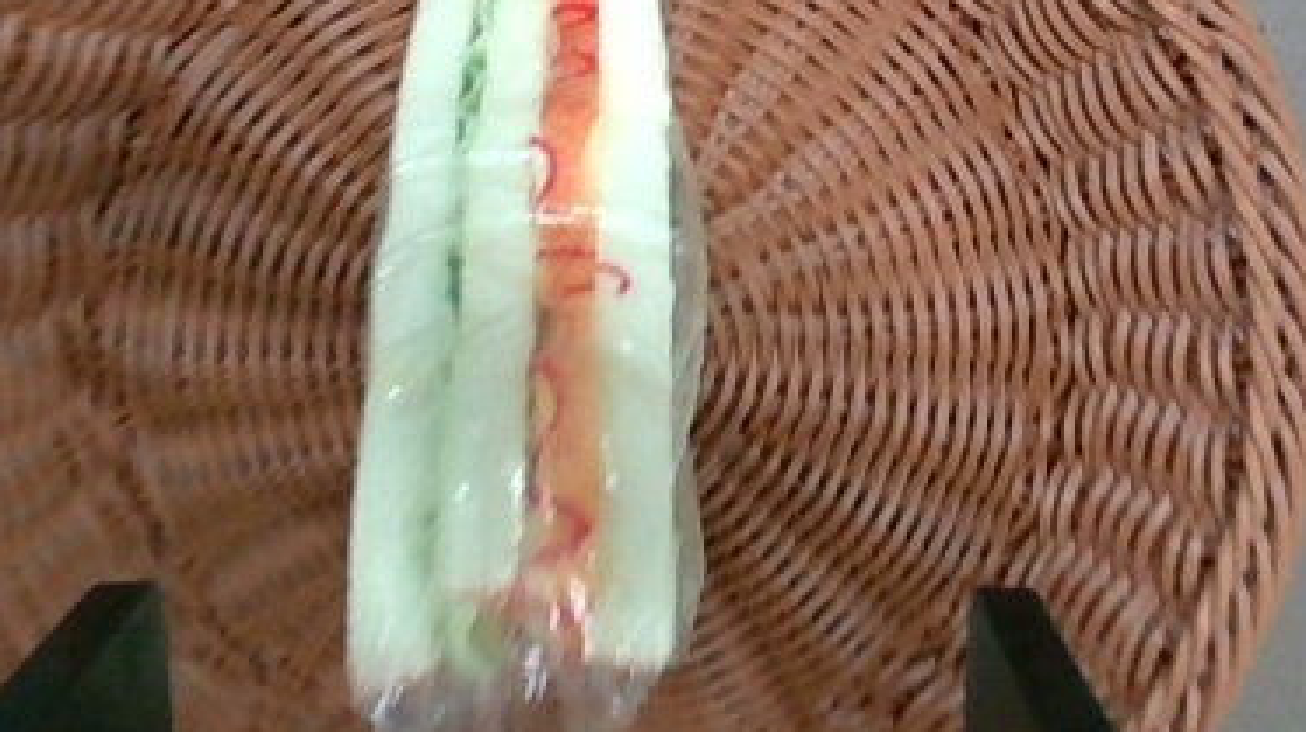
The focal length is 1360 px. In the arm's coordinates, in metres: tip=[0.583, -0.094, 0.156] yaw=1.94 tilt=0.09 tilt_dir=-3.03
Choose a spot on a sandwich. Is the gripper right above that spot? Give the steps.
Sandwich: at (523, 351)
Going straight down, the gripper lands at: (587, 518)
Error right in the picture ≈ -0.010 m
Error up in the picture ≈ 0.021 m
Picture right, in the arm's axes = (cos(yaw), sin(yaw)) = (cos(1.94), sin(1.94)) = (-0.361, 0.933)
Picture up, in the arm's axes = (-sin(yaw), cos(yaw)) = (-0.933, -0.361)
Move = error right × picture right + error up × picture up = -0.010 × (-0.361, 0.933) + 0.021 × (-0.933, -0.361) = (-0.016, -0.017) m
Goal = tip + move = (0.583, -0.094) + (-0.016, -0.017) = (0.567, -0.111) m
Length of the move = √((-0.016)² + (-0.017)²) = 0.023 m
Lined up (within 0.02 m)? 0.023 ≥ 0.02, so no
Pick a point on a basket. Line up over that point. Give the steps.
Basket: at (1020, 120)
Going straight down, the gripper lands at: (587, 518)
Error right in the picture ≈ 0.094 m
Error up in the picture ≈ 0.052 m
Picture right, in the arm's axes = (cos(yaw), sin(yaw)) = (cos(1.94), sin(1.94)) = (-0.361, 0.933)
Picture up, in the arm's axes = (-sin(yaw), cos(yaw)) = (-0.933, -0.361)
Move = error right × picture right + error up × picture up = 0.094 × (-0.361, 0.933) + 0.052 × (-0.933, -0.361) = (-0.082, 0.069) m
Goal = tip + move = (0.583, -0.094) + (-0.082, 0.069) = (0.501, -0.025) m
Length of the move = √((-0.082)² + 0.069²) = 0.107 m
Lined up already (within 0.02 m)? 0.107 ≥ 0.02, so no
